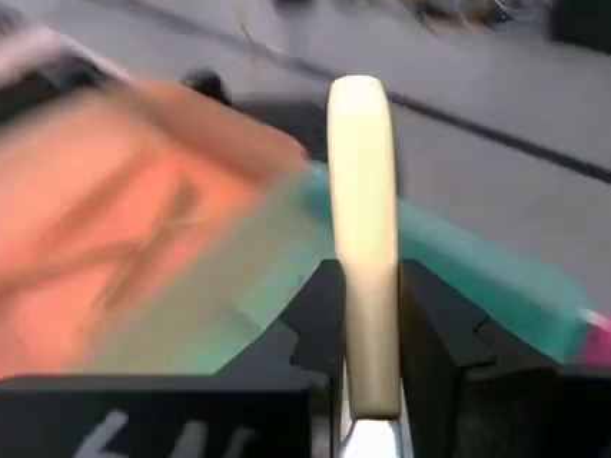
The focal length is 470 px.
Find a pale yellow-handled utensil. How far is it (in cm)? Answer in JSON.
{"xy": [362, 201], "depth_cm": 9.8}
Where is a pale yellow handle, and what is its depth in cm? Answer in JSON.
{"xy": [365, 318], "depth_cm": 9.3}
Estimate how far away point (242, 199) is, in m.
0.385
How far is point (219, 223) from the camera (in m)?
0.368
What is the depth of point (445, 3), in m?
2.681
